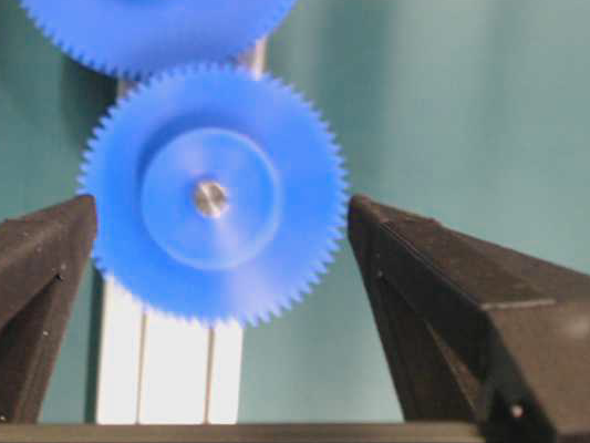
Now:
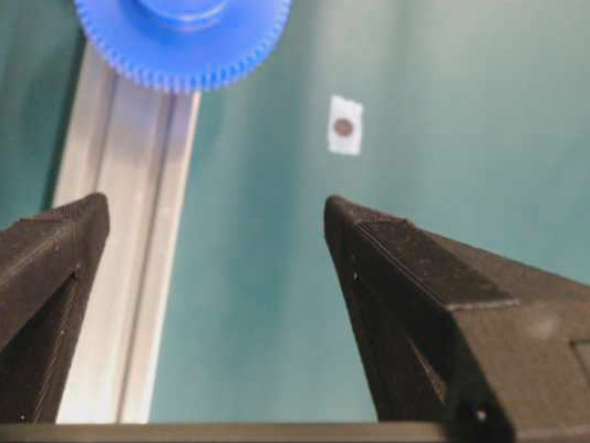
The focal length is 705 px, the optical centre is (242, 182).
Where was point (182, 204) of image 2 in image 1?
[235, 399]
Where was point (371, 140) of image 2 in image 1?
hidden
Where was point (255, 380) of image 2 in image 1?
out of view
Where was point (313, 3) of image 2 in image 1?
[375, 96]
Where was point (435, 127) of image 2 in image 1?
[541, 254]
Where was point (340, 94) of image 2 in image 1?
hidden
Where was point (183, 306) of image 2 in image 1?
out of view
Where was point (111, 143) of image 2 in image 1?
[143, 343]
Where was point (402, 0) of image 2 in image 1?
[492, 71]
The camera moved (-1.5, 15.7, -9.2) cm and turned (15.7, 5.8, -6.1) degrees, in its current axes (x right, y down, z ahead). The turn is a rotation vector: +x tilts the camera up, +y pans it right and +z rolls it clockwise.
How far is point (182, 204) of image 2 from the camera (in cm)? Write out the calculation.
Match in image 1: (235, 399)
Lens distortion: small
With the camera's turn undone = (235, 399) rotated by (-15.7, -5.8, 6.1) degrees = (119, 633)
Parallax in y = 633 - 204 = 429 px
Pixels from centre = 633 - 182 = 451 px
Depth = (focal length × move down - pixels from centre × move ahead) / parallax = (705 × 15.7 - 451 × (-9.2)) / 429 = (11068.5 - (-4149.2)) / 429 = 15217.7 / 429 = 35.5 cm
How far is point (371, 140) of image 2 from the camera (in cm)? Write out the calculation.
Match in image 1: hidden, so can't triangulate
Depth ≈ 38.1 cm
